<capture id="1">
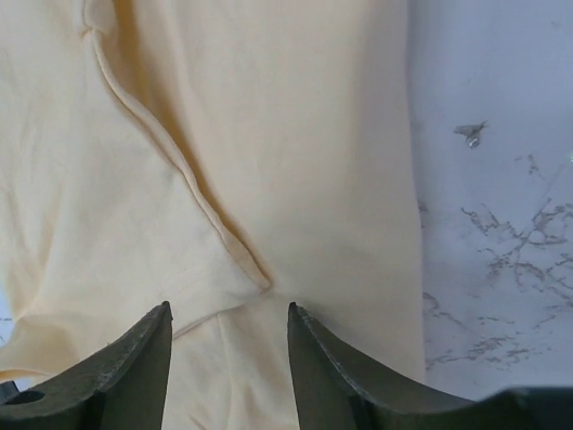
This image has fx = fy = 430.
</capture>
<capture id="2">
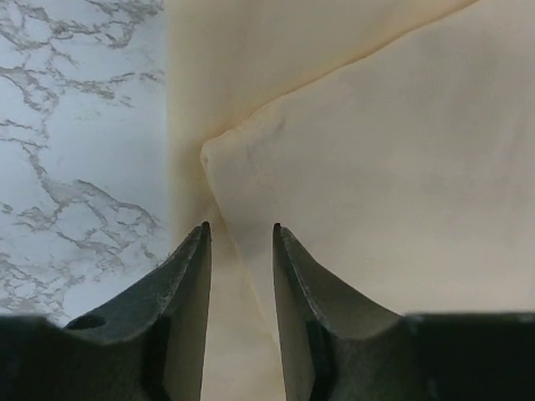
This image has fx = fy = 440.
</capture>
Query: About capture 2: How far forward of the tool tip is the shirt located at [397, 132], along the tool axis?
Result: approx. 3.3 cm
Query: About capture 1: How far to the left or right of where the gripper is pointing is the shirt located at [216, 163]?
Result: left by 0.4 cm
